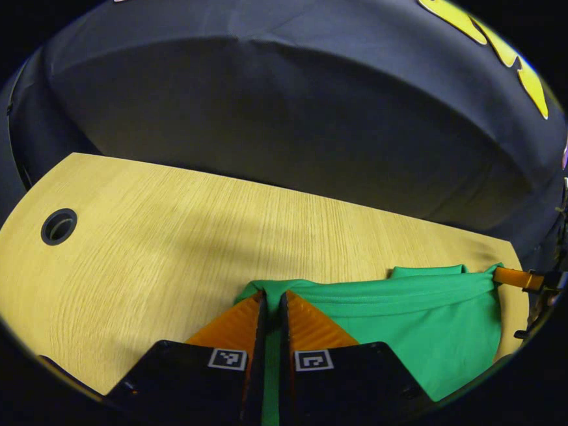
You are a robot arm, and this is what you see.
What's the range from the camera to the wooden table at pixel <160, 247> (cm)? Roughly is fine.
19

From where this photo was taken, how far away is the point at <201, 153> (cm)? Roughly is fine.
22

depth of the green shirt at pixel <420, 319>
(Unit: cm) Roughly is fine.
17

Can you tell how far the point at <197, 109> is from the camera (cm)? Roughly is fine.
17

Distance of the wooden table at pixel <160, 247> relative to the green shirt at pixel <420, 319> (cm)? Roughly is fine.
30

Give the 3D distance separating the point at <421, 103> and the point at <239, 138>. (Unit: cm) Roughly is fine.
20

